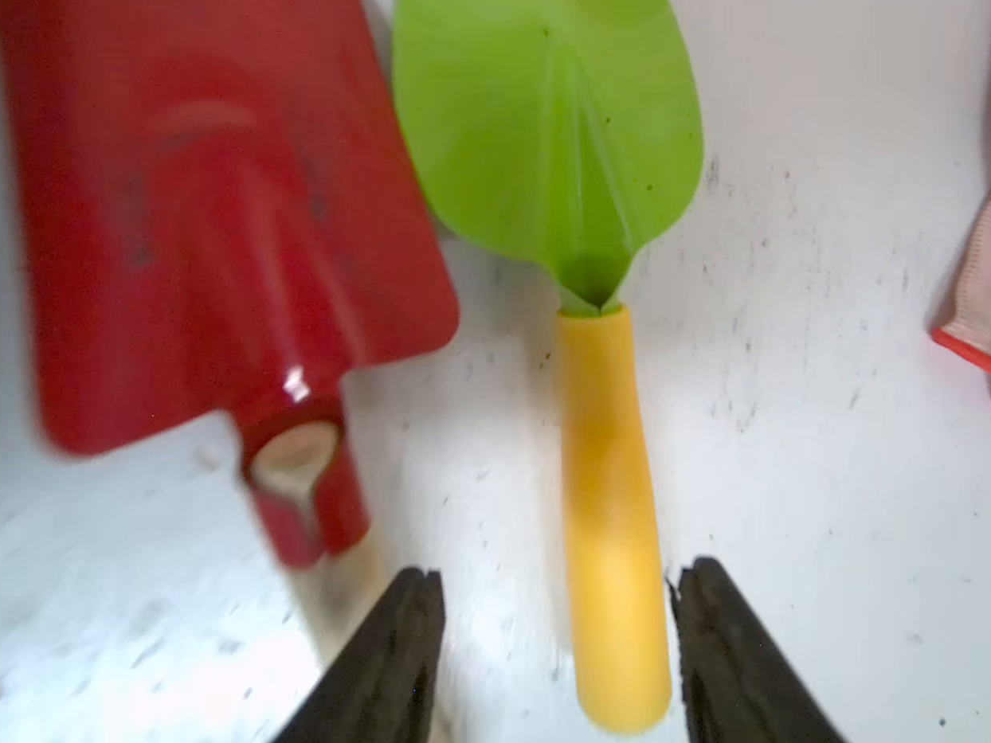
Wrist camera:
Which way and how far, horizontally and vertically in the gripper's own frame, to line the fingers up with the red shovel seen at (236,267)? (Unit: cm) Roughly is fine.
The gripper should go 6 cm to the left and 5 cm up.
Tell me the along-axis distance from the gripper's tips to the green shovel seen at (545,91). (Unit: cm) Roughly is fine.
Close to 6 cm.
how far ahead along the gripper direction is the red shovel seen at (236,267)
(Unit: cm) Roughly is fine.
About 2 cm.
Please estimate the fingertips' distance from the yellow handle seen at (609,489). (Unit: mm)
34 mm from the fingertips.
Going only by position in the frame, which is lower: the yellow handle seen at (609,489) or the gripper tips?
The gripper tips are lower in the frame.
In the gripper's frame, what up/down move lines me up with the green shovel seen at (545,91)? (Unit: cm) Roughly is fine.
You'd move 7 cm up.
